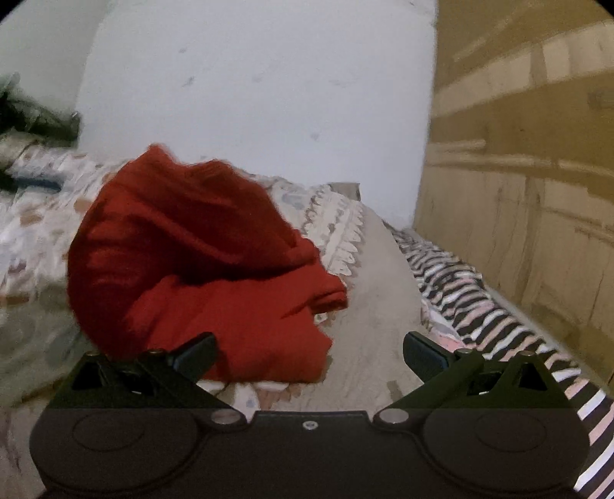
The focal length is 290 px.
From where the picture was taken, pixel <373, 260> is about 0.47 m away.
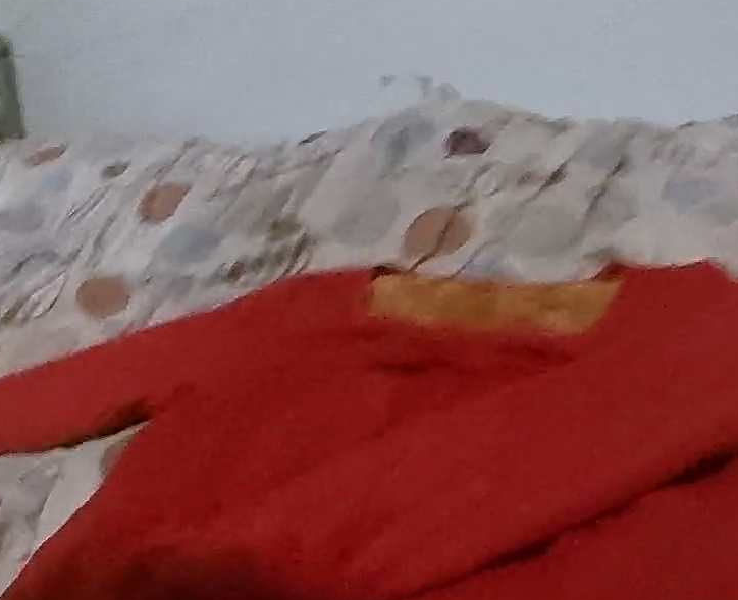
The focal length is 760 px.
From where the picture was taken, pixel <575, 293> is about 0.49 m away.
